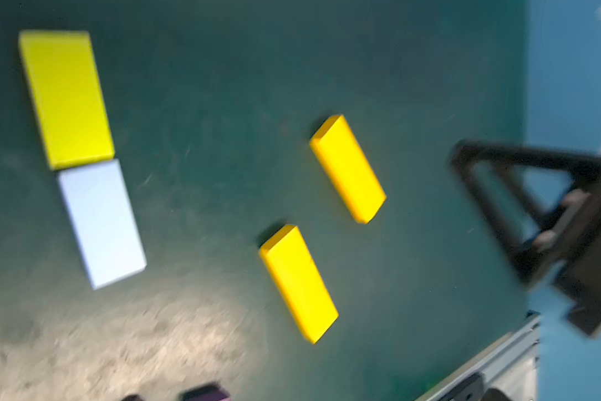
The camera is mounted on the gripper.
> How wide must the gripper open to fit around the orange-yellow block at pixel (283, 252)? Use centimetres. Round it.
3
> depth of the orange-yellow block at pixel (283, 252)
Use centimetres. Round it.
28
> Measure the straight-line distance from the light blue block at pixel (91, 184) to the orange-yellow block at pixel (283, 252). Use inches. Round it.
5
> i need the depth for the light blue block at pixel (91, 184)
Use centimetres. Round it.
19
